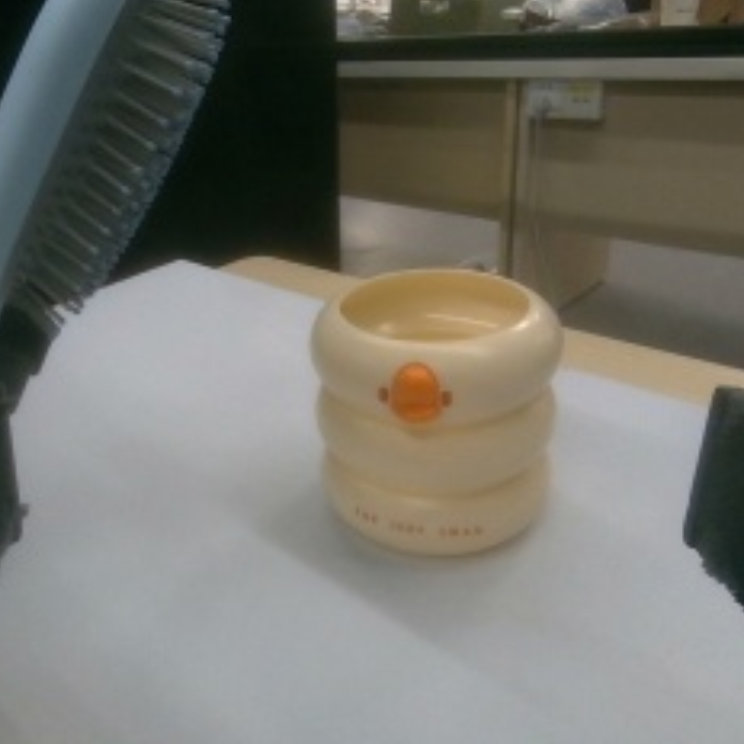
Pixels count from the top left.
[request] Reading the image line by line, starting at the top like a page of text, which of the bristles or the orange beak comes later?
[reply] The orange beak.
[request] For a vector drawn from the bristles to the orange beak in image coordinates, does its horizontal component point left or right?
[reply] Right.
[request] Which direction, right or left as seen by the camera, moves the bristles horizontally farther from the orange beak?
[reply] Left.
